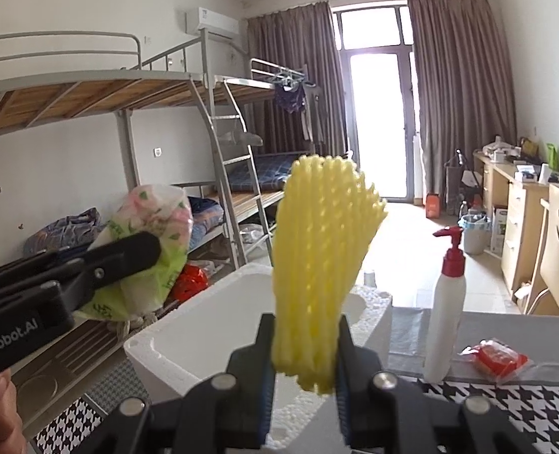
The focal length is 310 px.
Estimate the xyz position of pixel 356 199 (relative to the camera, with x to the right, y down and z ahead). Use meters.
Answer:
(0.035, -0.013, 0.136)

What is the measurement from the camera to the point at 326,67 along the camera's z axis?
342.6 centimetres

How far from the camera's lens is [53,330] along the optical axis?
0.277 feet

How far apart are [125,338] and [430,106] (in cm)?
364.8

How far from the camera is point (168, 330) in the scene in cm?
25.0

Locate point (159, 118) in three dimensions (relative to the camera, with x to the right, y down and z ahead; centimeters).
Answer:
(-118.3, -106.8, 271.4)

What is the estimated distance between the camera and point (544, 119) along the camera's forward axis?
180.7 centimetres

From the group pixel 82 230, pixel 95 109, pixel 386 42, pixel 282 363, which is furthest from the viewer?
pixel 386 42

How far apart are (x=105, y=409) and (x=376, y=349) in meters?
0.38

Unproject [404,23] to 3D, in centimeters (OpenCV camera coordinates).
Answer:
(148.2, -256.1, 297.3)

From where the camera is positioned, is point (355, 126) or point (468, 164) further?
point (355, 126)

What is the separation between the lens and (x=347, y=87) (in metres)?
3.52

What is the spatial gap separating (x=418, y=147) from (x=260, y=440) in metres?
3.89

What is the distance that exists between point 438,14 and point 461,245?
2721 millimetres

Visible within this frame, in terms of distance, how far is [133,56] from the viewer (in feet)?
7.64

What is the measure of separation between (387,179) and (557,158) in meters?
2.26

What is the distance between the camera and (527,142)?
6.736 ft

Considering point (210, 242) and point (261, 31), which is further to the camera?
point (261, 31)

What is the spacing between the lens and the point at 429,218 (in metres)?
3.07

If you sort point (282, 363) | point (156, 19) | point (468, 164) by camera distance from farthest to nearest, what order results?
point (468, 164), point (156, 19), point (282, 363)

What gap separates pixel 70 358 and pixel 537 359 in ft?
6.44

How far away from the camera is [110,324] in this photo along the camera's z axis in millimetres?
1578

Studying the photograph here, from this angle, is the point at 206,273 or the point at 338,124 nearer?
the point at 206,273
